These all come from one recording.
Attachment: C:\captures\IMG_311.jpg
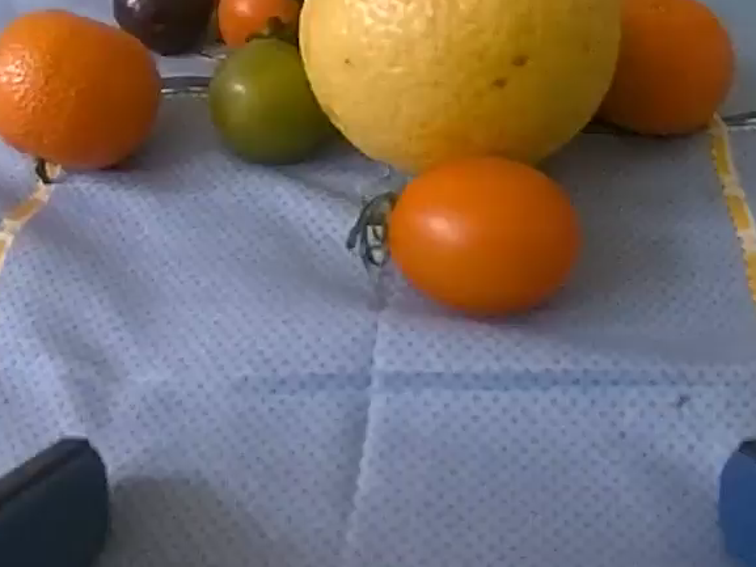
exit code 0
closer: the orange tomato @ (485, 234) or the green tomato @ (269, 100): the orange tomato
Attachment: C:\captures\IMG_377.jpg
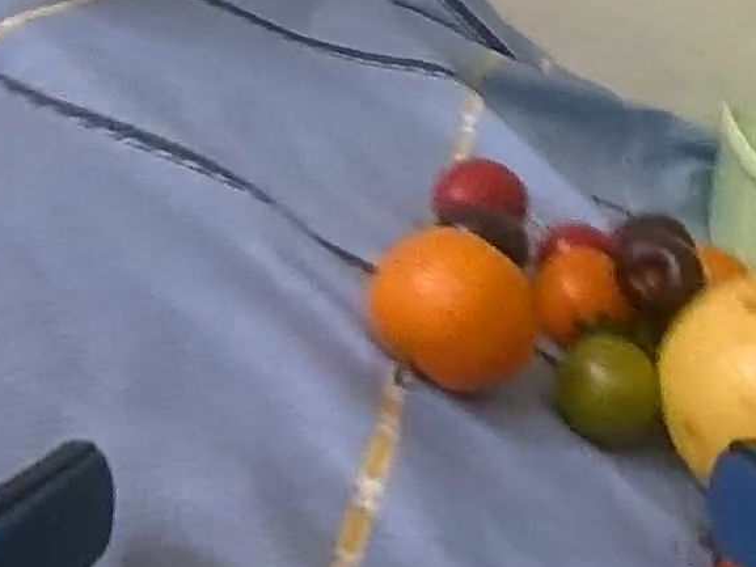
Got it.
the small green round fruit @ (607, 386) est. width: 1.1 in
